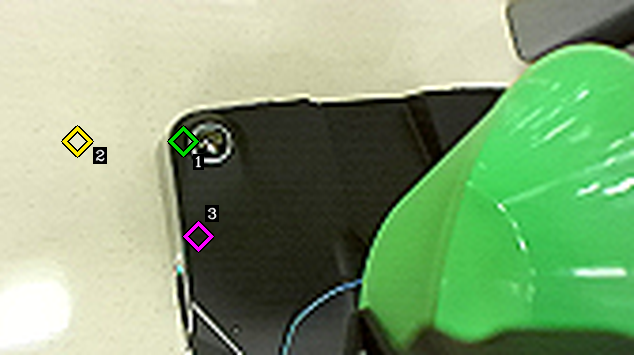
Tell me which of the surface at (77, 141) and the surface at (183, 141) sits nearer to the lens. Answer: The surface at (183, 141).
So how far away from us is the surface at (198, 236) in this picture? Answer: 42.6 cm.
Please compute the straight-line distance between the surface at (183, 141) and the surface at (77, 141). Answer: 38.7 cm.
